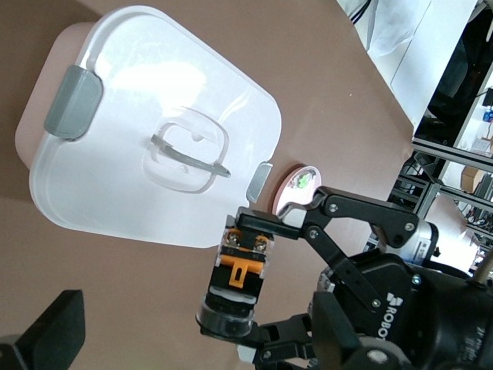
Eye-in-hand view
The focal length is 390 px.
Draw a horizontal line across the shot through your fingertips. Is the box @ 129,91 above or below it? above
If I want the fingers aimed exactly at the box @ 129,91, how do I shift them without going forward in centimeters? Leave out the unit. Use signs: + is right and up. [-8.1, +11.6]
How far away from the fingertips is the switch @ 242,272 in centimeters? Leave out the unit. 7.8
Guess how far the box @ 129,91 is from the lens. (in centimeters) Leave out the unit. 38.1
